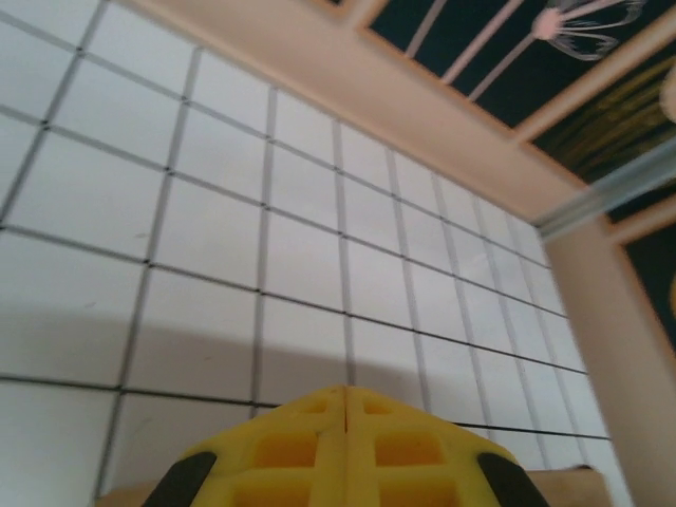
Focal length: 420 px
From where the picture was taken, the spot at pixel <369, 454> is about 0.06 m away.
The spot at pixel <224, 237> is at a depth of 0.39 m.
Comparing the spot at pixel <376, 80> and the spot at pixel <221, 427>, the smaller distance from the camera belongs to the spot at pixel <221, 427>.
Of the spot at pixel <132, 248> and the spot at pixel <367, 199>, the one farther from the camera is the spot at pixel <367, 199>.
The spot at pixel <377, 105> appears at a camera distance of 0.62 m.
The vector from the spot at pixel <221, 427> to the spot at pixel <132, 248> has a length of 0.16 m.
